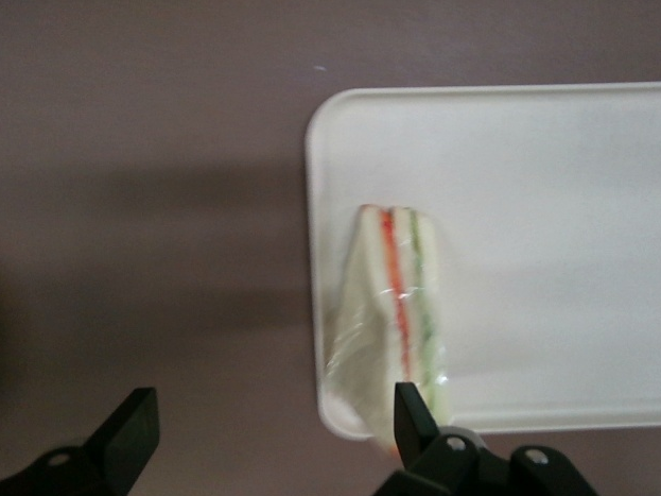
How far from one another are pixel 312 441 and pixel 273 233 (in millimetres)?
185

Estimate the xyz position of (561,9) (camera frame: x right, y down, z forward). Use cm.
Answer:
(14.5, -14.9, 25.5)

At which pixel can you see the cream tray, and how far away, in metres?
[545, 258], 0.301 metres

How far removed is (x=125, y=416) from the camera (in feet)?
0.40

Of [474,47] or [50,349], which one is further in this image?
[50,349]

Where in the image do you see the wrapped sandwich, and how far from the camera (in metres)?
[397, 300], 0.296 metres

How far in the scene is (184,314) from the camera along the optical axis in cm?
31.4

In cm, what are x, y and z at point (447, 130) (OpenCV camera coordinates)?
(7.8, -7.9, 27.4)

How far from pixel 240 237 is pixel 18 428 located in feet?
0.83

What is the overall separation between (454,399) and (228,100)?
11.22 inches

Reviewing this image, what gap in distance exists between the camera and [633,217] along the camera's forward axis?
0.29 metres

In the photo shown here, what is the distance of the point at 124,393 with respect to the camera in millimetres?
334

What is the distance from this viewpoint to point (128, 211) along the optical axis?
0.953 feet

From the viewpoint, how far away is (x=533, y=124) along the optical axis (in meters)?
0.27

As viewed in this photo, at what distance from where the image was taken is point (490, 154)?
0.916ft

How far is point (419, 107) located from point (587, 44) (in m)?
0.11

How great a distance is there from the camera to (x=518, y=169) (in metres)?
0.28

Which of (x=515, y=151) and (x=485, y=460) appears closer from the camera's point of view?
(x=485, y=460)
